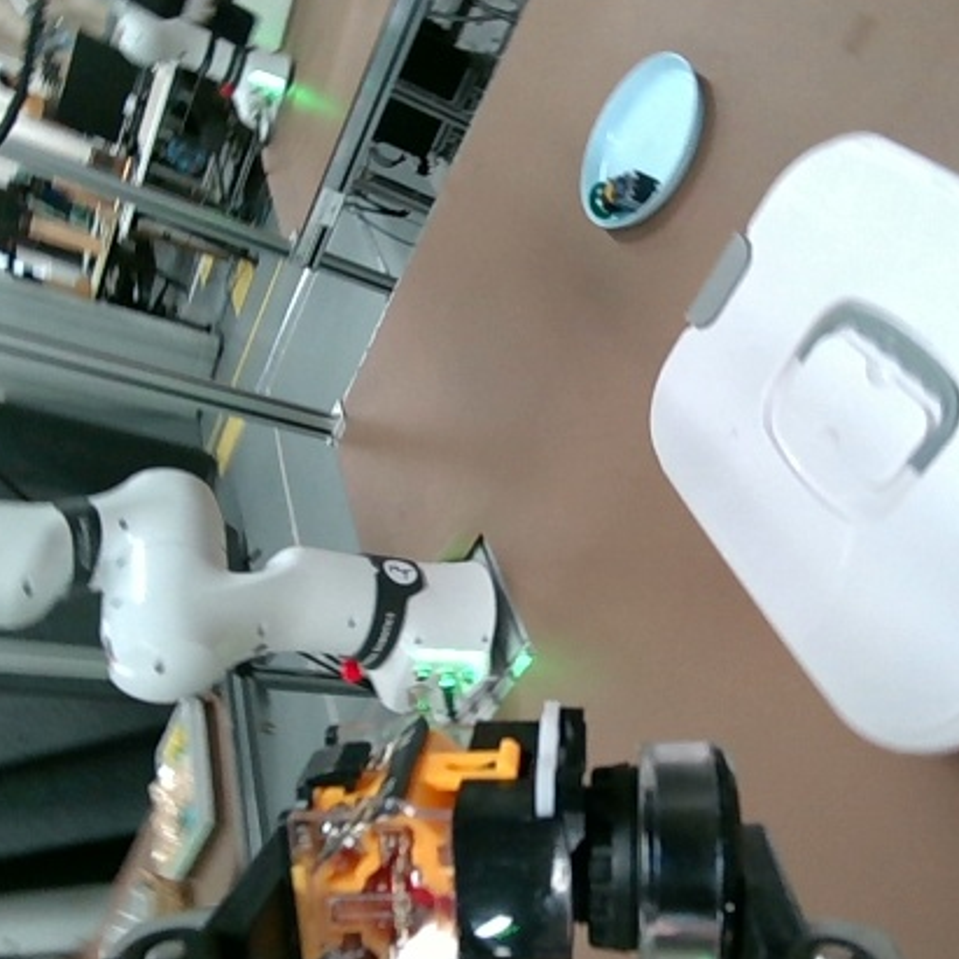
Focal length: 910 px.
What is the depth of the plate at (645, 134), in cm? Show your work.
Real size ~ 18.3 cm
Edges: (602, 224), (685, 59)
Apparent size = sqrt((685 - 602)**2 + (224 - 59)**2) = 185 px
Distance = focal length * real size / apparent size = 910 * 18.3 / 185 = 90.0 cm
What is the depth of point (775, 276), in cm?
55.1
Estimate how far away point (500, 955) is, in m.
0.13
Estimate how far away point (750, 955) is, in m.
0.12
